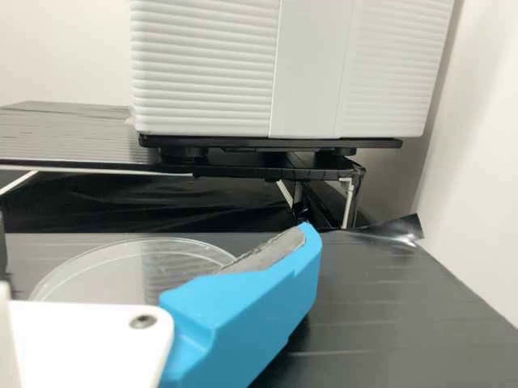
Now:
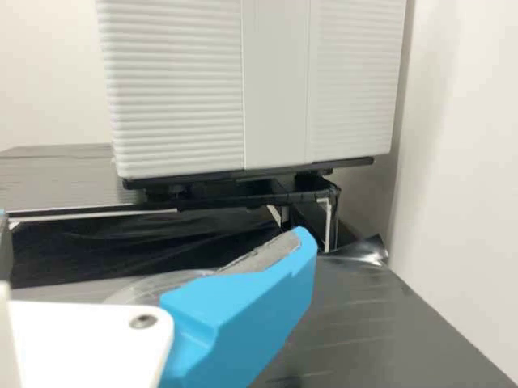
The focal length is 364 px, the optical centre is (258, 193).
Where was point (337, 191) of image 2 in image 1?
[362, 172]
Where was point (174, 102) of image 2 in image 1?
[201, 54]
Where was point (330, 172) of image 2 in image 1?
[354, 153]
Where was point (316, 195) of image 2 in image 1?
[339, 173]
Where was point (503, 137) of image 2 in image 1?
out of view
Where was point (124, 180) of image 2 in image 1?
[140, 136]
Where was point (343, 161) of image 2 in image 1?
[372, 140]
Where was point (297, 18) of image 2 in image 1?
out of view
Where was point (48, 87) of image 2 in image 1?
[67, 43]
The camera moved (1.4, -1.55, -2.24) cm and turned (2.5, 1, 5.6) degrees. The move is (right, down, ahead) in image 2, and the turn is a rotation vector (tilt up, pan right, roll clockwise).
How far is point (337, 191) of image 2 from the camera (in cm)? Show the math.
Match in image 1: (362, 172)
Lens distortion: small
Without the rotation = (362, 172) rotated by (-2.5, -1, -5.6) degrees = (353, 178)
Parallax in x = 353 - 337 = 16 px
Pixels from centre = 353 - 258 = 95 px
Depth = (focal length * move right - pixels from centre * move ahead) / parallax = (364 * 1.4 - 95 * (-2.24)) / 16 = (509.6 - (-212.8)) / 16 = 722.4 / 16 = 45.1 cm
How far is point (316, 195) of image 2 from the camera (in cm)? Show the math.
Match in image 1: (339, 173)
Lens distortion: small
Without the rotation = (339, 173) rotated by (-2.5, -1, -5.6) degrees = (331, 181)
Parallax in x = 331 - 316 = 15 px
Pixels from centre = 331 - 258 = 73 px
Depth = (focal length * move right - pixels from centre * move ahead) / parallax = (364 * 1.4 - 73 * (-2.24)) / 15 = (509.6 - (-163.52)) / 15 = 673.12 / 15 = 44.9 cm
